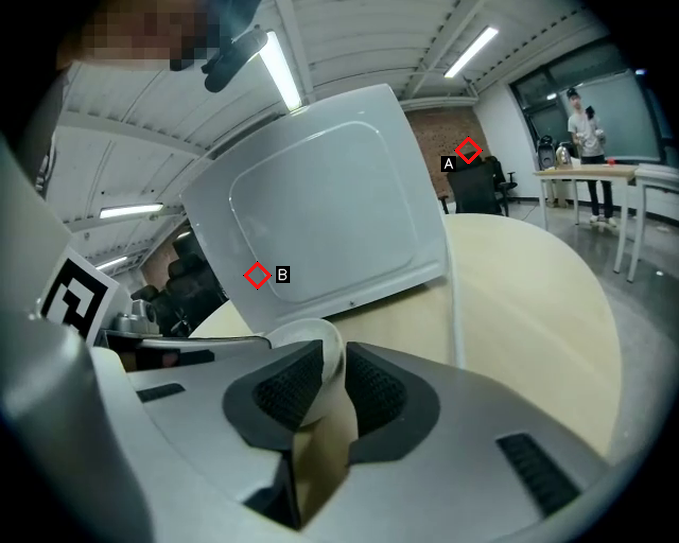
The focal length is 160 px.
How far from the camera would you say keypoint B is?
~203 mm
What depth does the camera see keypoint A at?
~2557 mm
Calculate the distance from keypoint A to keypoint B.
~4721 mm
